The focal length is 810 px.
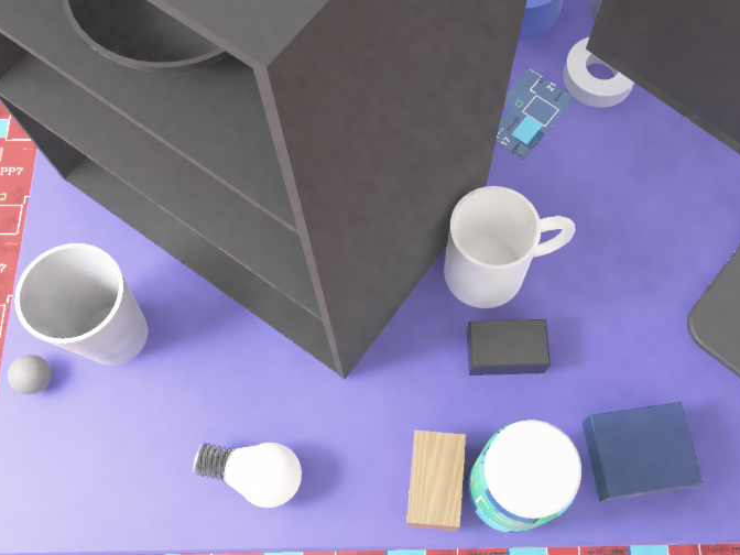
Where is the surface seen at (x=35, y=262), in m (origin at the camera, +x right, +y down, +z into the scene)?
(-0.242, -0.011, 0.608)

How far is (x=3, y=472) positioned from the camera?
25.87 inches

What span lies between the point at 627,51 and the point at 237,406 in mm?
410

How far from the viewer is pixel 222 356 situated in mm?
685

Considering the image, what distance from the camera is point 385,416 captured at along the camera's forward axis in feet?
2.17

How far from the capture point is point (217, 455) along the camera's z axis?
0.62 meters

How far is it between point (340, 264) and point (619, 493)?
29.5 cm

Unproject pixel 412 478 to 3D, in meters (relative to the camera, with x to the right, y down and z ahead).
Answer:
(0.032, 0.149, 0.604)

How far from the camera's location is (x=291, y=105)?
11.96 inches

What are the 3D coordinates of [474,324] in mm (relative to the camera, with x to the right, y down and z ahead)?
(84, 38, 657)

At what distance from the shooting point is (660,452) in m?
0.61

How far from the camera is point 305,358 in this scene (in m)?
0.68

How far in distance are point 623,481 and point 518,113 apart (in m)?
0.35

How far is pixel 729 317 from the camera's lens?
672 millimetres

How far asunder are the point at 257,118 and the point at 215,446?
30.0 centimetres

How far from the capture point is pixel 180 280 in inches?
27.99

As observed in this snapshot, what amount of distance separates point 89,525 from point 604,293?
1.497 feet

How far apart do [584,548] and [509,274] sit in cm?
73.4
